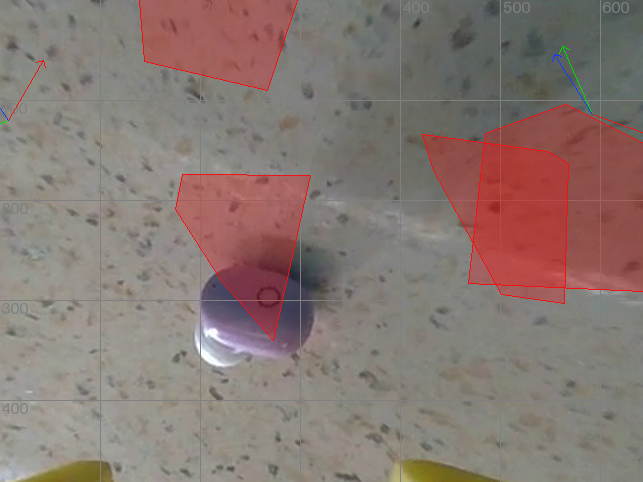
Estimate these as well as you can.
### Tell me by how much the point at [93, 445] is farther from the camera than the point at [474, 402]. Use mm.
about 44 millimeters

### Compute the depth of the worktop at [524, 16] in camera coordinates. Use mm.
about 100 millimeters

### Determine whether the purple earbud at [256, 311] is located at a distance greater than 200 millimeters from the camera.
no

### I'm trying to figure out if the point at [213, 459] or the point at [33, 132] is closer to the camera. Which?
the point at [33, 132]

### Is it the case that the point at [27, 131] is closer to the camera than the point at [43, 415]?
yes

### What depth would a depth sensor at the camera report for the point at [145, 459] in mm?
about 173 millimeters

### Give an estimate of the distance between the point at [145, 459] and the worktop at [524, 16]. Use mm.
about 134 millimeters

